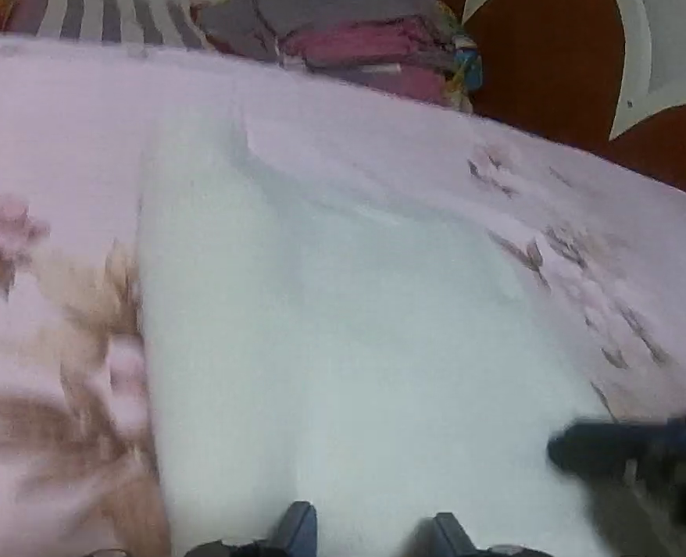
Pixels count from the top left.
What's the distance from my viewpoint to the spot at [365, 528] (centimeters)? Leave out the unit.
15.7
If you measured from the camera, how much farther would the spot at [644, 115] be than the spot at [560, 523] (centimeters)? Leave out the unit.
93.7
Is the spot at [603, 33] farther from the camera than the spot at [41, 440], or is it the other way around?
spot at [603, 33]
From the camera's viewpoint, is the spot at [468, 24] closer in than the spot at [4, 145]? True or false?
false
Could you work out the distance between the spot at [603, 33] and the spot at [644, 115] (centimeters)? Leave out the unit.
25.4
